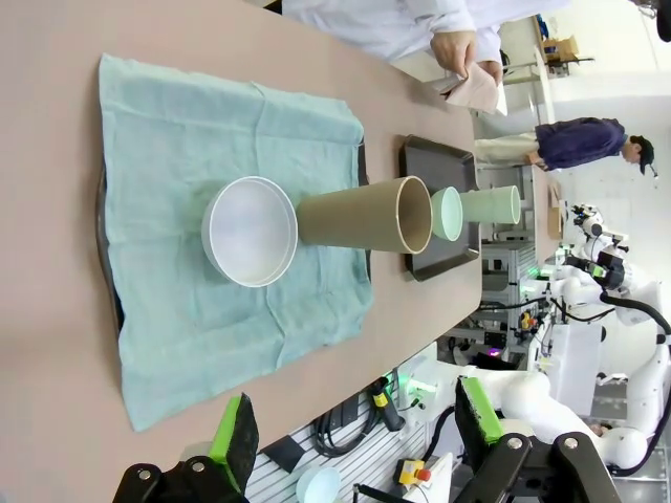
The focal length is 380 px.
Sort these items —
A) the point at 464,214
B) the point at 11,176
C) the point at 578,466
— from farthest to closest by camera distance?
the point at 464,214 → the point at 11,176 → the point at 578,466

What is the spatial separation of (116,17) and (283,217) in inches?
12.04

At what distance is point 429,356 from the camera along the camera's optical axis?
111.1 centimetres

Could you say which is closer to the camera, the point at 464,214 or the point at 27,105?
the point at 27,105

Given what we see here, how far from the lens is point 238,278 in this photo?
1.312ft

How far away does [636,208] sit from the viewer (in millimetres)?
2912

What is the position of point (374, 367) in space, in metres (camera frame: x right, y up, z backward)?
(0.090, -0.211, -0.723)

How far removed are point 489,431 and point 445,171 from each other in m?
0.868

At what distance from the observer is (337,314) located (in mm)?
564

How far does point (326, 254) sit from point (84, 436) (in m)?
0.401

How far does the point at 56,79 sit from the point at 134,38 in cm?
10.2

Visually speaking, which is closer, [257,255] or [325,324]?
[257,255]

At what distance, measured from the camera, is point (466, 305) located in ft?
3.706

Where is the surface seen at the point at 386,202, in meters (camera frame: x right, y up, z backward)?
(0.060, 0.060, -0.394)

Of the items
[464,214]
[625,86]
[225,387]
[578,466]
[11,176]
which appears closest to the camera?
[578,466]

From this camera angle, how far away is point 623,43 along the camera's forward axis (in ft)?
8.244

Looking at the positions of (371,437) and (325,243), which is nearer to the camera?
(325,243)

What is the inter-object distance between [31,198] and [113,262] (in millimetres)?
100

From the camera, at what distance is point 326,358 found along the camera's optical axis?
60.6cm

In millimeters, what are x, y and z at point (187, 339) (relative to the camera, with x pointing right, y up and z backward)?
(-152, -85, -383)

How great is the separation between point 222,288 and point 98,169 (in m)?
0.195

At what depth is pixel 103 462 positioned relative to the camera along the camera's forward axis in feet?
1.011

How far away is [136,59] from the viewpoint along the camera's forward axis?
0.325 meters
